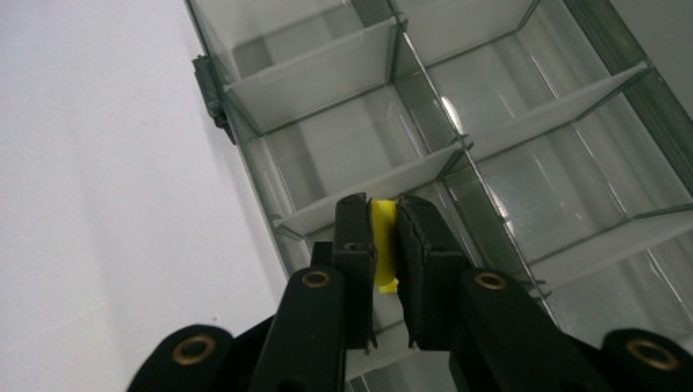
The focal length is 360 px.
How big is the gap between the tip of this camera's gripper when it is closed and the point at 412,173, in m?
0.02

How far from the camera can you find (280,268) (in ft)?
0.47

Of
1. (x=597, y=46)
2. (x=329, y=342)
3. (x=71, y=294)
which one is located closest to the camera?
(x=329, y=342)

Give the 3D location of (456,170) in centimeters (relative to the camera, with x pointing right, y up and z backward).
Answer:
(4.1, 1.0, -13.1)

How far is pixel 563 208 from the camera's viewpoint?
0.14 metres

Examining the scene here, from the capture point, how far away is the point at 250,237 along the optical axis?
0.485ft

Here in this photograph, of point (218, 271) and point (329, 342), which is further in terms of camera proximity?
point (218, 271)

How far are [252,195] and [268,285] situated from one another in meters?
0.04

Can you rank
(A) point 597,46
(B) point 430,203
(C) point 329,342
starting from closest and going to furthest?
(C) point 329,342 < (B) point 430,203 < (A) point 597,46

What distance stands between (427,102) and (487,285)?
75 mm

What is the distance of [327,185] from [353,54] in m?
0.05

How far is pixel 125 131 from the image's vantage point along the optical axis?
16.0 cm

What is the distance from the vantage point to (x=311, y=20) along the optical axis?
0.16 metres

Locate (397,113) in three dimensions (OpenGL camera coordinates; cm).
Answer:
(2.3, 3.6, -15.3)

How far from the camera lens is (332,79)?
135 millimetres

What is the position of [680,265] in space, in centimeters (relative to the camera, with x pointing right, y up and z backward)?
(12.9, -2.6, -13.6)

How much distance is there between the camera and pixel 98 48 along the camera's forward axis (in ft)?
0.55

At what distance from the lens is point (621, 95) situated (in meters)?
0.15

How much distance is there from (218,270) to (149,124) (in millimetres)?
74

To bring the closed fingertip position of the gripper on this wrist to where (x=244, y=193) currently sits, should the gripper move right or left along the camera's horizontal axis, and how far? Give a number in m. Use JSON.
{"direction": "left", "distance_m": 0.052}

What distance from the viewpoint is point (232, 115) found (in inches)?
4.59

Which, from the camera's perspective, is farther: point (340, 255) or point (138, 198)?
point (138, 198)

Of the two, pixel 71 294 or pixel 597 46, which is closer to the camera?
pixel 597 46

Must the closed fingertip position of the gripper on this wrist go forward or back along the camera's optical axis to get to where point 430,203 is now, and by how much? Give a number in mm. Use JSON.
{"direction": "back", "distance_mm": 22}

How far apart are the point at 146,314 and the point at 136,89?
0.10 metres

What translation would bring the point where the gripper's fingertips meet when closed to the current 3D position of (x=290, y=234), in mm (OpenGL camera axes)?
(-28, -5, -9)
